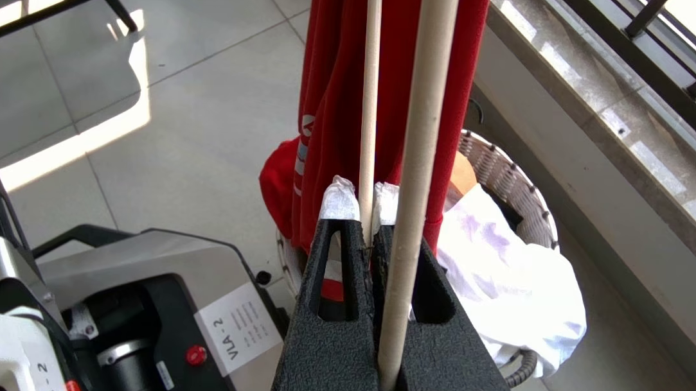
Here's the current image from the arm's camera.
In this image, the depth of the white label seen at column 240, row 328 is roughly 601 millimetres.
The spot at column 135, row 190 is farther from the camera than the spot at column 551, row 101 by 165 millimetres.
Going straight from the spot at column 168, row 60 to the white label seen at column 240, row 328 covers 815 millimetres.
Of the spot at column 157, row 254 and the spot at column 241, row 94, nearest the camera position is the spot at column 157, row 254.
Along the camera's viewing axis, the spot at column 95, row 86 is 1065 millimetres out.
